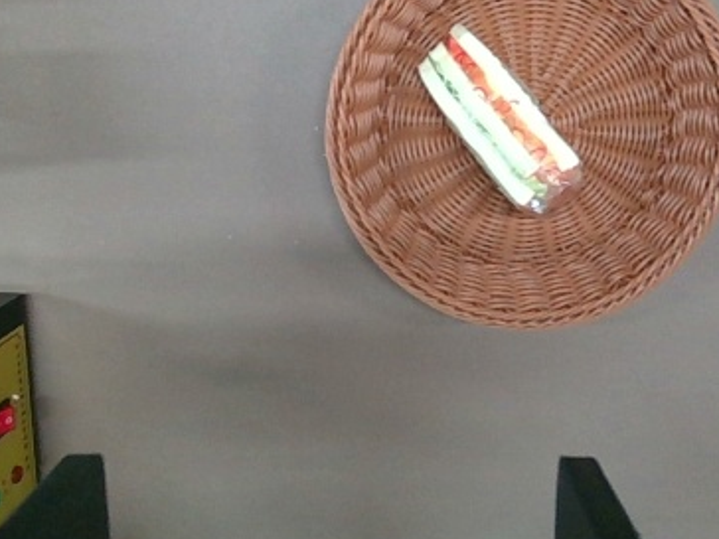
As seen in the photo, which lies farther from the camera: the spot at (561,68) or the spot at (490,411)?
Answer: the spot at (490,411)
Give me the range from the camera to the spot at (376,374).
Answer: 64.6 centimetres
Please tell me the depth of the spot at (514,476) as seen from the camera.
Answer: 66.3 centimetres
